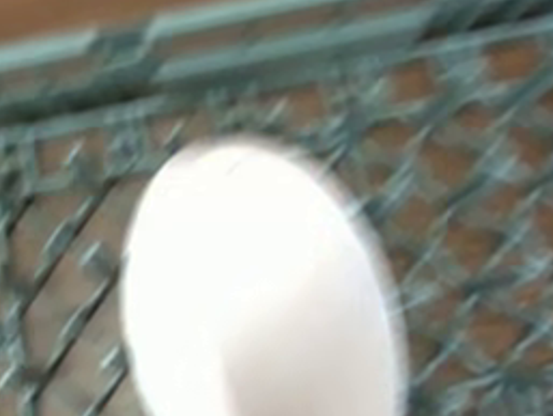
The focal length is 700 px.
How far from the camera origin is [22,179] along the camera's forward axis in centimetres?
42.5

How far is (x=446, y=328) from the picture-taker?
42.9 centimetres

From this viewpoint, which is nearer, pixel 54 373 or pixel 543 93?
pixel 54 373

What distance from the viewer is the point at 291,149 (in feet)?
1.454

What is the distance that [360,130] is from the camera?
1.478 feet

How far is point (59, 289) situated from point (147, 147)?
0.343ft

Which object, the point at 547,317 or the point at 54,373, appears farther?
the point at 547,317

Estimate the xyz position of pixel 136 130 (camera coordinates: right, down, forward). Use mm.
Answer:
(-89, -49, 436)

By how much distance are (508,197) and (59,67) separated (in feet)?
0.914

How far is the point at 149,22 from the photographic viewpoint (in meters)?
0.358

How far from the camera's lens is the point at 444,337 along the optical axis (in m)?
0.427

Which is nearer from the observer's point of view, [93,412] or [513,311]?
[93,412]

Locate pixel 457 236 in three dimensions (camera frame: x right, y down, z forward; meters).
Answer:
(0.107, 0.017, 0.444)

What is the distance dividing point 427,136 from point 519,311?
11.8 centimetres

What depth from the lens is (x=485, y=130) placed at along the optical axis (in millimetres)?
460

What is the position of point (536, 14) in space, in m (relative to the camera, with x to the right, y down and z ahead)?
(0.158, -0.119, 0.466)

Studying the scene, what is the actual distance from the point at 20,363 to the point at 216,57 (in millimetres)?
214

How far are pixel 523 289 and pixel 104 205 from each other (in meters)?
0.258

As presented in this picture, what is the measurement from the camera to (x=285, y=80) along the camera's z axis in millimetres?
445

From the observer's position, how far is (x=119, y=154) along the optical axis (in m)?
0.434

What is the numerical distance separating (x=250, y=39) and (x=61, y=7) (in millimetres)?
152
